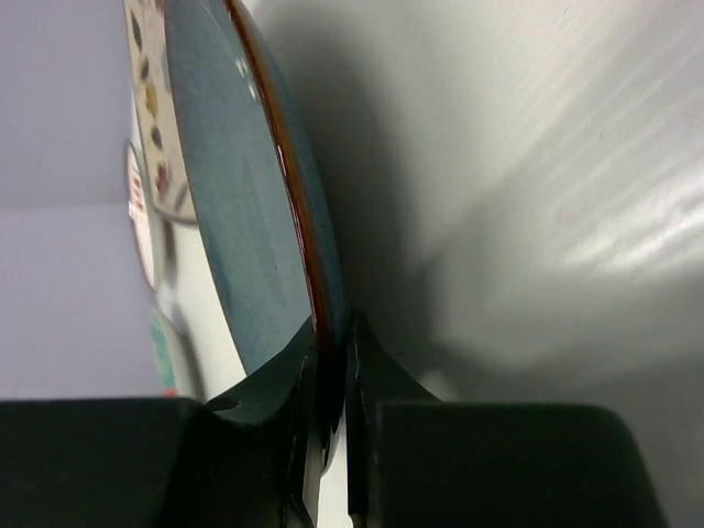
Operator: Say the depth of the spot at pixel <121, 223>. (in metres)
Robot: Maybe 0.810 metres.
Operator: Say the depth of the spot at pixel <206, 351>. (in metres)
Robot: Maybe 0.441 metres.
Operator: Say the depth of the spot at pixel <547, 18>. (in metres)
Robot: Maybe 0.089 metres.
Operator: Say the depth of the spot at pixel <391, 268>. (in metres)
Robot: Maybe 0.149 metres.
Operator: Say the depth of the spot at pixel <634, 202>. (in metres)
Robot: Maybe 0.080 metres.
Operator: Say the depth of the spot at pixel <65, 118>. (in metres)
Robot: Maybe 0.638 metres.
